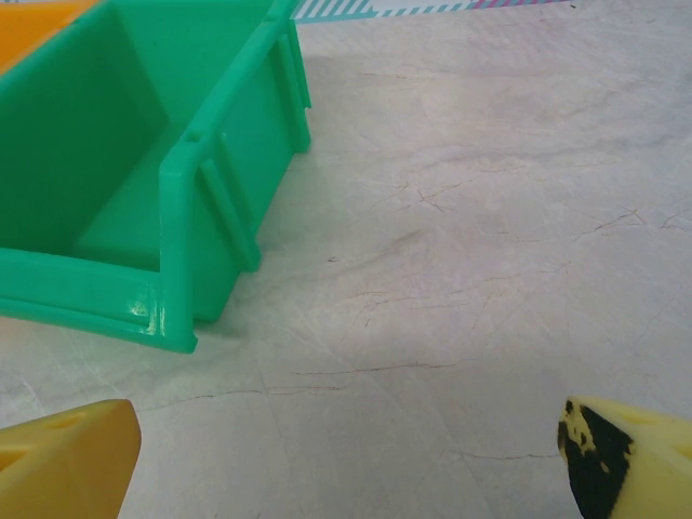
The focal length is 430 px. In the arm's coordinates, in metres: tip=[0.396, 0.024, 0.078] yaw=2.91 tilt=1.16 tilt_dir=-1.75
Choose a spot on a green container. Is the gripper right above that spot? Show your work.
Green container: pixel (119, 183)
Where the gripper would land: (368, 489)
Error right in the picture ≈ -0.143 m
Error up in the picture ≈ 0.168 m
Picture right, in the arm's axes = (cos(yaw), sin(yaw)) = (cos(2.91), sin(2.91)) = (-0.973, 0.230)
Picture up, in the arm's axes = (-sin(yaw), cos(yaw)) = (-0.230, -0.973)
Move = error right × picture right + error up × picture up = -0.143 × (-0.973, 0.230) + 0.168 × (-0.230, -0.973) = (0.100, -0.196) m
New position = tip + move = (0.396, 0.024) + (0.100, -0.196) = (0.496, -0.172) m
Distance to move = √(0.100² + (-0.196)²) = 0.220 m
Lined up (within 0.02 m)? 0.220 ≥ 0.02, so no
